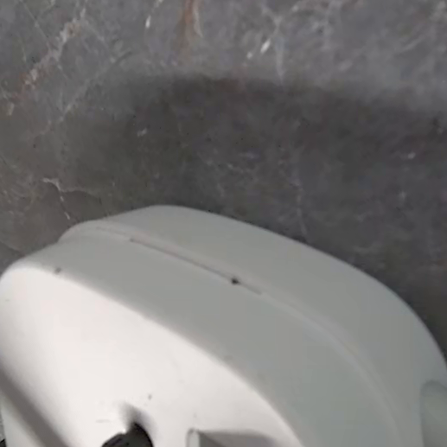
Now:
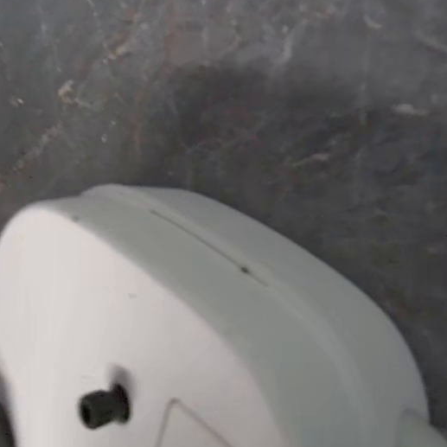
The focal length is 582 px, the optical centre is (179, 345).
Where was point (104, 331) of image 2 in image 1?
moved
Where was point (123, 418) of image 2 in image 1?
moved
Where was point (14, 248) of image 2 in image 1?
moved
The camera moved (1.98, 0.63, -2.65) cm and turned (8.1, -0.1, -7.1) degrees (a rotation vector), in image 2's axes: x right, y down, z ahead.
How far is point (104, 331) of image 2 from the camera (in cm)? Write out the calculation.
Match in image 1: it moved, so can't triangulate
Estimated depth ≈ 10.5 cm
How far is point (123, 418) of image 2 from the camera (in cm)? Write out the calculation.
Match in image 1: it moved, so can't triangulate
Estimated depth ≈ 10.5 cm
